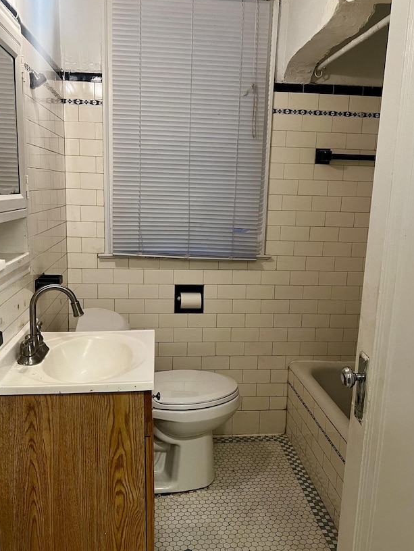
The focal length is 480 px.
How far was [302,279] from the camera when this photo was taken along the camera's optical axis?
283 centimetres

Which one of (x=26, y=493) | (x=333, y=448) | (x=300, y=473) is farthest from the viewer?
(x=300, y=473)

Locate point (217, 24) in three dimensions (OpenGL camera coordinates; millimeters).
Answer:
(53, 1312, -2501)

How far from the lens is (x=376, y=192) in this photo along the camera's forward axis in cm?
108

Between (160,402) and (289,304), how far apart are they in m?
1.03

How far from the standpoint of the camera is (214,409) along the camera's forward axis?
2.27 metres

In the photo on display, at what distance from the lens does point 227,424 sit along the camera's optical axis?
2.92m

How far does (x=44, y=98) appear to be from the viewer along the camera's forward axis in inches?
81.3

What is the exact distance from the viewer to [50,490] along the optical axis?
1470 mm

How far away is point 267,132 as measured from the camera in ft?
8.68

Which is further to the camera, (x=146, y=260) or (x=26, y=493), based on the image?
(x=146, y=260)

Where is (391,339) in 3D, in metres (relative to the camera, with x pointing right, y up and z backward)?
(0.39, -0.13, -1.01)

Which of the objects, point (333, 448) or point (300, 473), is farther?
point (300, 473)

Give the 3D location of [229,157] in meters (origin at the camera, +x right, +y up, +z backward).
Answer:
(0.12, 0.65, -2.64)

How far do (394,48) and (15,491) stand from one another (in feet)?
5.12

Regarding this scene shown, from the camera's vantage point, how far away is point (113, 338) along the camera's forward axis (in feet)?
6.06

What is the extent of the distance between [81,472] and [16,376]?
0.36 meters

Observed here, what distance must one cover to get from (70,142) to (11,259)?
119 cm

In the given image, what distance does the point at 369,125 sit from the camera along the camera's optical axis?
2703 mm

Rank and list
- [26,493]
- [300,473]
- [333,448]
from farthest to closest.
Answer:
[300,473]
[333,448]
[26,493]

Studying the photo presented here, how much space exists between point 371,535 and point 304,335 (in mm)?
1837

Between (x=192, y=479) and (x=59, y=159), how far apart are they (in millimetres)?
1752
